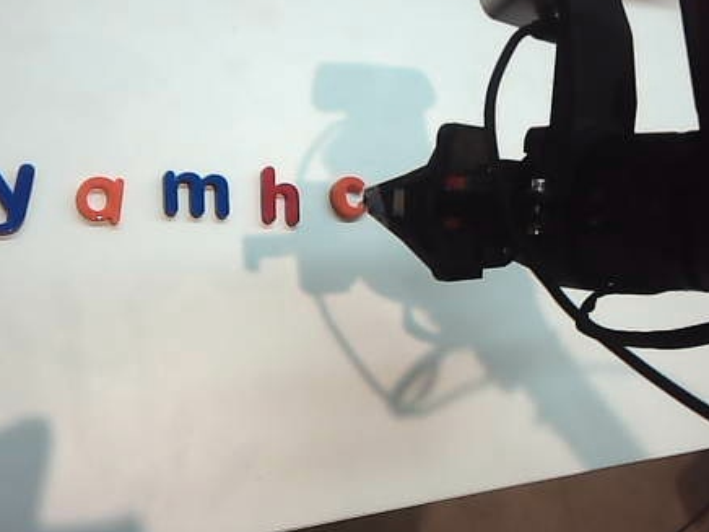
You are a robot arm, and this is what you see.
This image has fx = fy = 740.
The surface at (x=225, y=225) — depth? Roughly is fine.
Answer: 40 cm
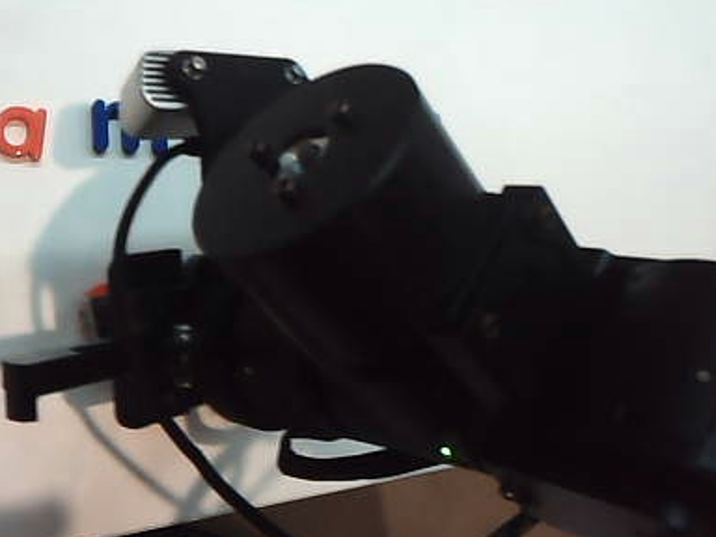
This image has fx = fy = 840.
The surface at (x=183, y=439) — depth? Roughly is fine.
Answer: 36 cm
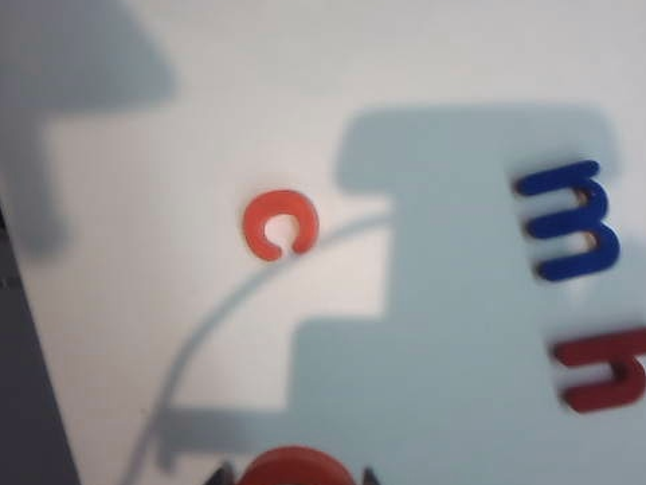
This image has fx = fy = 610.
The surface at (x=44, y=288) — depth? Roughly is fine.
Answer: 21 cm
